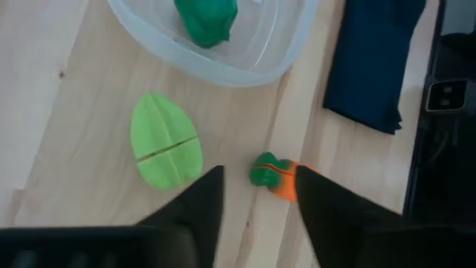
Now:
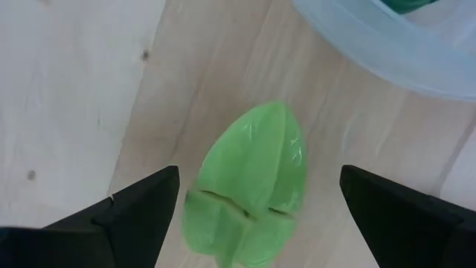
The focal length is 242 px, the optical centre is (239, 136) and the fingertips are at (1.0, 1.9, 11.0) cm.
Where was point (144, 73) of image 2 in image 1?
[61, 85]
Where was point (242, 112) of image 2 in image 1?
[133, 107]
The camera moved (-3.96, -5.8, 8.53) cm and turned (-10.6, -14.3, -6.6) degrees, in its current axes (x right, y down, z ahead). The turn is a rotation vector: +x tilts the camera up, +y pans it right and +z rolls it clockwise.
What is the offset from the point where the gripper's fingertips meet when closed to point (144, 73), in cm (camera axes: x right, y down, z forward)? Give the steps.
In image 1: (61, 85)
Lens distortion: small
Corrected for the turn = (61, 85) rotated by (10.6, 14.3, 6.6) degrees = (142, 30)
Disparity in y = 30 - 73 = -43 px
Pixels from centre = 30 - 136 = -106 px
Depth = (focal length × move down - pixels from centre × move ahead) / disparity = (242 × (-5.8) - (-106) × 8.53) / (-43) = (-1403.6 - (-904.18)) / (-43) = -499.42 / (-43) = 11.6 cm
Right of the camera = (x - centre x) × depth / focal length = (144 - 239) × 11.6 / 242 = -4.6 cm
Down from the camera = (y - centre y) × depth / focal length = (73 - 136) × 11.6 / 242 = -3.0 cm
From the fingertips = (right, down, depth) - fingertips = (-4.6, -3.0, 11.6) - (1.0, 1.9, 11.0) = (-5.6, -4.9, 0.6) cm
Between the fingers? no
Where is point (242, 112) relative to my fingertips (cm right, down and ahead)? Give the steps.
In image 1: (133, 107)
Lens distortion: small
Corrected for the turn = (133, 107) rotated by (10.6, 14.3, 6.6) degrees = (203, 55)
Disparity in y = 55 - 112 = -57 px
Pixels from centre = 55 - 136 = -81 px
Depth = (focal length × move down - pixels from centre × move ahead) / disparity = (242 × (-5.8) - (-81) × 8.53) / (-57) = (-1403.6 - (-690.93)) / (-57) = -712.67 / (-57) = 12.5 cm
Right of the camera = (x - centre x) × depth / focal length = (242 - 239) × 12.5 / 242 = 0.2 cm
Down from the camera = (y - centre y) × depth / focal length = (112 - 136) × 12.5 / 242 = -1.2 cm
From the fingertips = (right, down, depth) - fingertips = (0.2, -1.2, 12.5) - (1.0, 1.9, 11.0) = (-0.8, -3.1, 1.5) cm
Between the fingers? no
